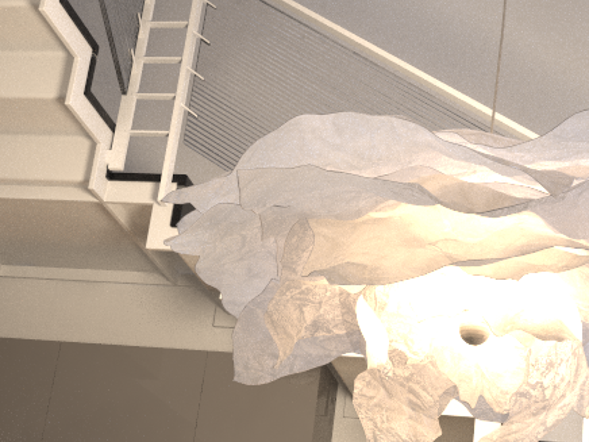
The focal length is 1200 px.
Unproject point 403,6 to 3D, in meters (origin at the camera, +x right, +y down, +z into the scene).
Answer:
(0.48, -0.95, 5.36)

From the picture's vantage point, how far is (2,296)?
522cm

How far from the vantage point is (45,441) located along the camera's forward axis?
452 centimetres

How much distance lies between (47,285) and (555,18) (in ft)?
8.12

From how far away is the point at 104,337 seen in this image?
5.04 m

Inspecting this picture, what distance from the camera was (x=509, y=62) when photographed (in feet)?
16.9

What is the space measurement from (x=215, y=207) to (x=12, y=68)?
240 centimetres

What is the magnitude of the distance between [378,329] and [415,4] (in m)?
3.58

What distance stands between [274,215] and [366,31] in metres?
3.51

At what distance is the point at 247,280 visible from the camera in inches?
89.0

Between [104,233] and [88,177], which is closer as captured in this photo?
[88,177]

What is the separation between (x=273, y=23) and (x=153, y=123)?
124 cm

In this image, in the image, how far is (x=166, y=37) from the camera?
5.57 meters

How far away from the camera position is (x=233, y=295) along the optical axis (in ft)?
7.61

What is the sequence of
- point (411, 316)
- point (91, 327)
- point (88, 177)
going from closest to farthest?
point (411, 316) < point (88, 177) < point (91, 327)

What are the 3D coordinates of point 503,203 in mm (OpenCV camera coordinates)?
(293, -24, 1679)

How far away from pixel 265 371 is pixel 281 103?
1.95 meters

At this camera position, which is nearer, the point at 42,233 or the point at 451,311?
the point at 451,311

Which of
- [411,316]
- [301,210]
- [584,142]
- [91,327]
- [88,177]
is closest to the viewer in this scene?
[584,142]

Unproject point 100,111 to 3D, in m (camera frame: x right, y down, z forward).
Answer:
(-0.67, -0.38, 4.17)

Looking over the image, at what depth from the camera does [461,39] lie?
5237 millimetres

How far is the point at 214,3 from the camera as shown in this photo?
14.5ft
